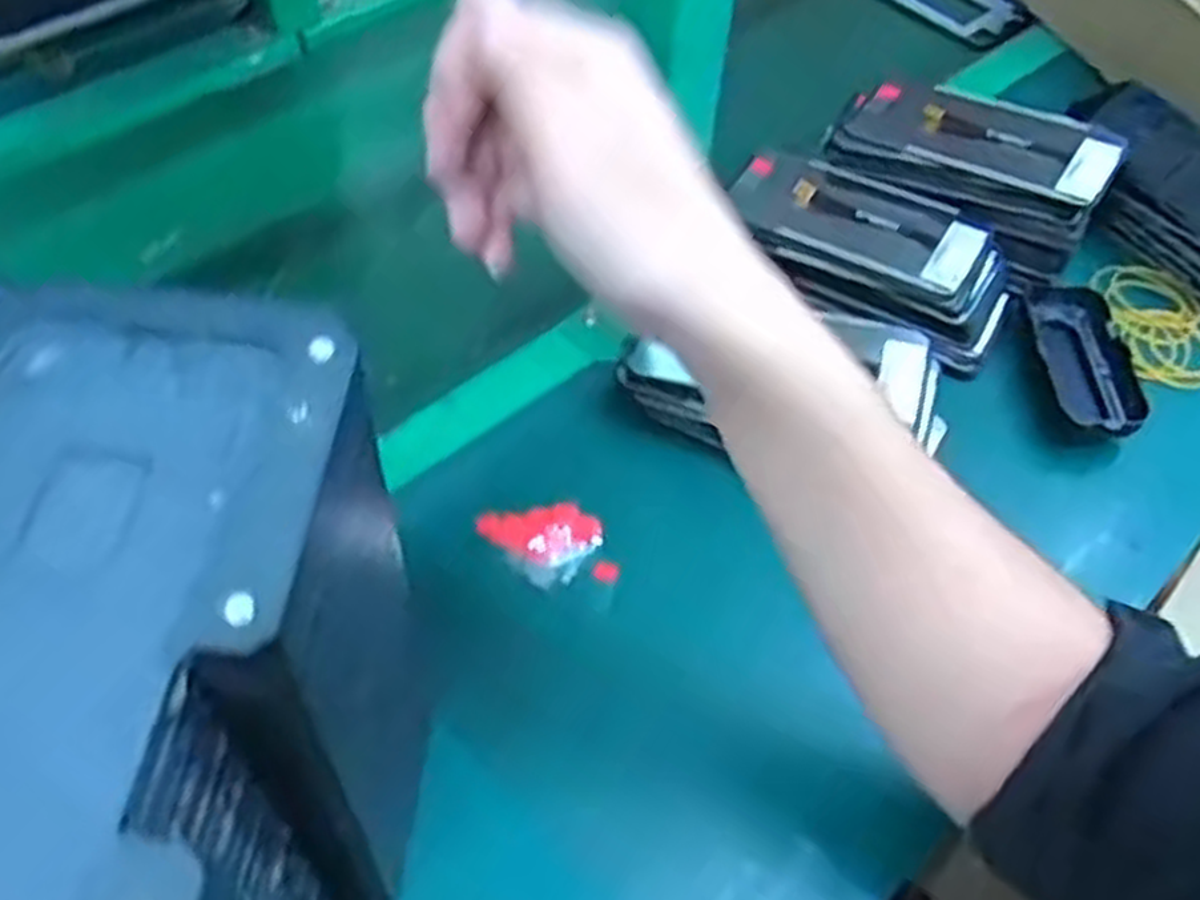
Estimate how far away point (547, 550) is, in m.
0.543
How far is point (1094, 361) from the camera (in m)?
0.608
